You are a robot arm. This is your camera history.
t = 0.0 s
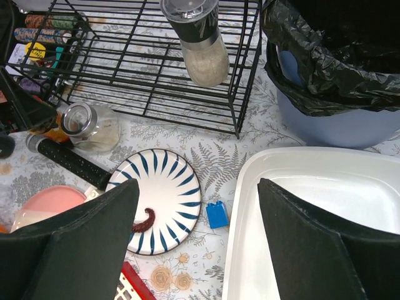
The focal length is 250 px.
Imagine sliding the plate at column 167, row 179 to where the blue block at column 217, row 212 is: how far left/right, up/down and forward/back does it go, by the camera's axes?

Right: 94 mm / down: 50 mm / back: 63 mm.

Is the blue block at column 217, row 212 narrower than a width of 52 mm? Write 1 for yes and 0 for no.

1

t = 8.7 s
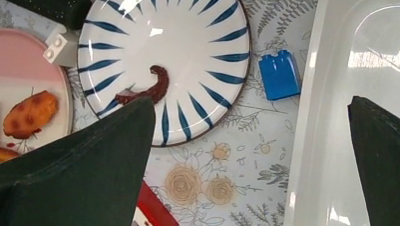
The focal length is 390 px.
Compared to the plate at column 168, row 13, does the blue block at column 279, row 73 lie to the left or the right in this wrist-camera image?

Right.

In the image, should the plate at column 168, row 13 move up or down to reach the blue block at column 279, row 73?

Down.

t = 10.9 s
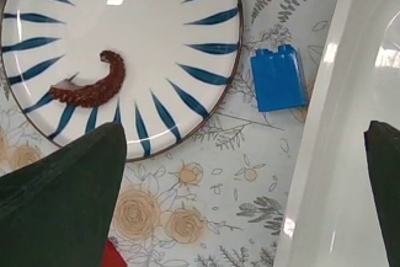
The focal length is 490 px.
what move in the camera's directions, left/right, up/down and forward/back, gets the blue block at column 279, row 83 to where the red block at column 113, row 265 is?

Left: 122 mm / down: 138 mm / forward: 37 mm.

